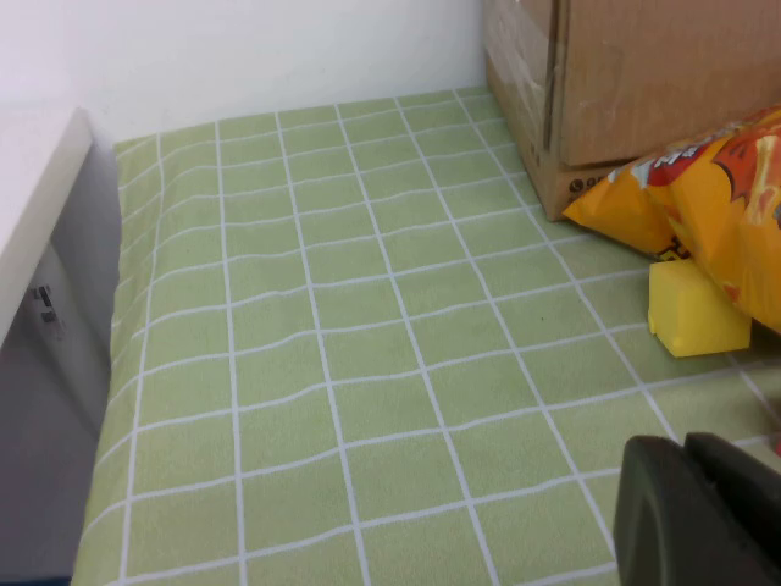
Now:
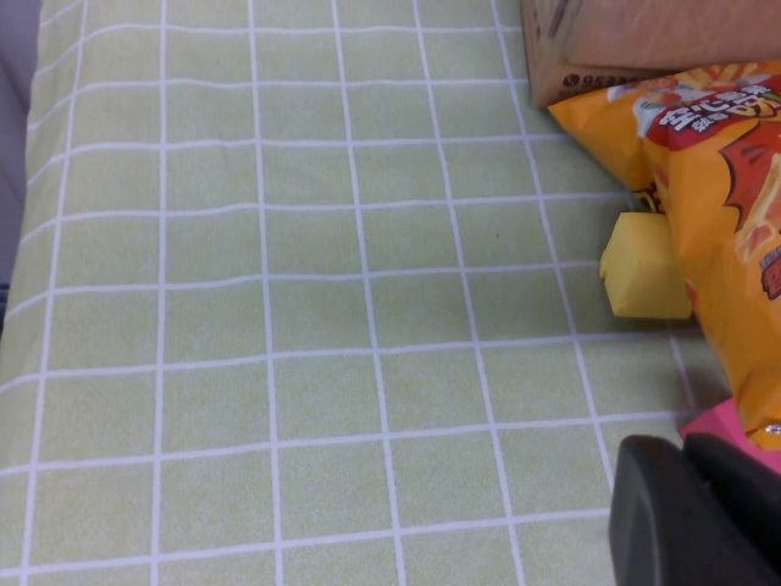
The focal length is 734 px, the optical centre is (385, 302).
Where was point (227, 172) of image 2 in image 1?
[286, 313]
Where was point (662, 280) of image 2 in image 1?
[707, 307]
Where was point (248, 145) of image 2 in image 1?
[301, 290]
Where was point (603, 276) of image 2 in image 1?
[654, 332]
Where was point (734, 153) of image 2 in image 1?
[723, 157]
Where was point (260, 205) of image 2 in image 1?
[317, 331]
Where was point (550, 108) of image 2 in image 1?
[564, 212]
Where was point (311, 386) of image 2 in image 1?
[386, 468]
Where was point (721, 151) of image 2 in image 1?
[713, 160]
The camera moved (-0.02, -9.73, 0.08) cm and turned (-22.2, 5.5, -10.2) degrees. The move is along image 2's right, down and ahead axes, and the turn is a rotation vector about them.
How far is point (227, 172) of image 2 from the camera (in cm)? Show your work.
In image 1: (286, 313)
Lens distortion: small
With the camera's turn undone = (286, 313) rotated by (22.2, -5.5, 10.2) degrees = (228, -13)
Shift in y = -13 - 172 = -185 px
Pixels from centre = -13 - 302 = -315 px
Depth = (focal length · move down - pixels from centre · move ahead) / shift = (734 · (-9.73) - (-315) · 0.08) / (-185) = (-7141.82 - (-25.2)) / (-185) = -7116.62 / (-185) = 38.5 cm
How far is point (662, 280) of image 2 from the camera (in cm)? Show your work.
In image 1: (707, 307)
Lens distortion: small
With the camera's turn undone = (707, 307) rotated by (22.2, -5.5, 10.2) degrees = (662, 70)
Shift in y = 70 - 280 = -210 px
Pixels from centre = 70 - 302 = -232 px
Depth = (focal length · move down - pixels from centre · move ahead) / shift = (734 · (-9.73) - (-232) · 0.08) / (-210) = (-7141.82 - (-18.56)) / (-210) = -7123.26 / (-210) = 33.9 cm
